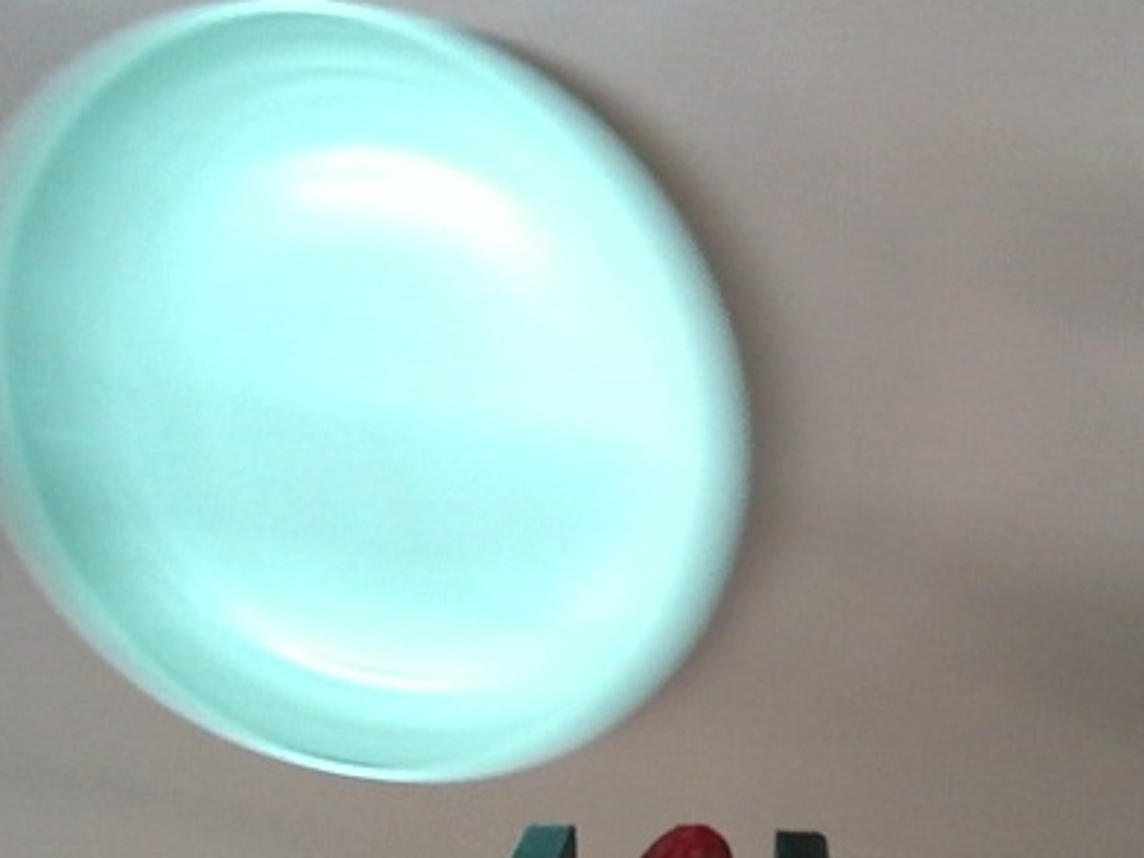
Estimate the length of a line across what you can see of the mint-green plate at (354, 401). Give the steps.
Real size: about 19.7 cm
Edges: (350, 7), (350, 771)
Size in the image = 771 - 7 = 764 px
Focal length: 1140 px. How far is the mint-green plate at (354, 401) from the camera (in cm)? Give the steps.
Depth = focal length * real size / size in the image = 1140 * 19.7 / 764 = 29.4 cm
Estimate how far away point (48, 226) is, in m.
0.285
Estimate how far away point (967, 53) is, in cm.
25.3
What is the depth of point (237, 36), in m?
0.261
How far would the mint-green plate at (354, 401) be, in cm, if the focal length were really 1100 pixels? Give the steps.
Depth = focal length * real size / size in the image = 1100 * 19.7 / 764 = 28.4 cm
